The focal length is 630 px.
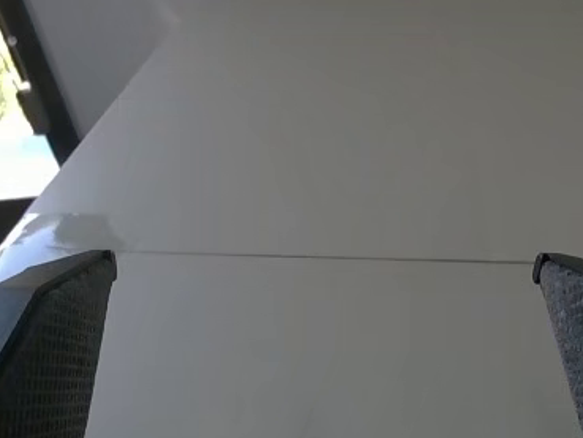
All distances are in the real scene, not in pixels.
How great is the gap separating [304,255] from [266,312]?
39 millimetres

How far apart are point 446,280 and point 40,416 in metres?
0.22

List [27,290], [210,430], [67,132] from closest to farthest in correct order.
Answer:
[27,290] → [210,430] → [67,132]

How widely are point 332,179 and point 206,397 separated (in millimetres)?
148

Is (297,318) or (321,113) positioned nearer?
(297,318)

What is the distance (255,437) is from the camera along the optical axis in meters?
0.22

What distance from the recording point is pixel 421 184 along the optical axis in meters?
0.32

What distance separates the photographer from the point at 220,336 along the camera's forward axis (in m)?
0.26

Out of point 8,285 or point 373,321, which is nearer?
point 8,285

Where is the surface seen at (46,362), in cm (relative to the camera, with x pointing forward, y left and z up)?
(7.3, 2.9, -1.7)

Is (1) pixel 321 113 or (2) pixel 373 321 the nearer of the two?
(2) pixel 373 321

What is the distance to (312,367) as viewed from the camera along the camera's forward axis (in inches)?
9.41

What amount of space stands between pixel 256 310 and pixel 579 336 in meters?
0.19

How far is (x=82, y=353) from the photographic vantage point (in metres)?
0.09

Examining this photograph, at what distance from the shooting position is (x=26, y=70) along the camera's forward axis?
1001 mm

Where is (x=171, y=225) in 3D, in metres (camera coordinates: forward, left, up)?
(0.331, 0.064, -0.003)

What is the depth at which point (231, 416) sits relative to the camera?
22.6 cm

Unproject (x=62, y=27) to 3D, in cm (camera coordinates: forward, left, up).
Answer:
(95.4, 35.5, 29.7)

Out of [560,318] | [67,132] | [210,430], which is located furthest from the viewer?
[67,132]

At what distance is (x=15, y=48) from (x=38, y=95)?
0.08 m

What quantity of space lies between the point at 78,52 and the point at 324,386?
88.5cm

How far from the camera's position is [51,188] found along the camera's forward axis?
389mm

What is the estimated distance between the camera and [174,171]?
374 millimetres
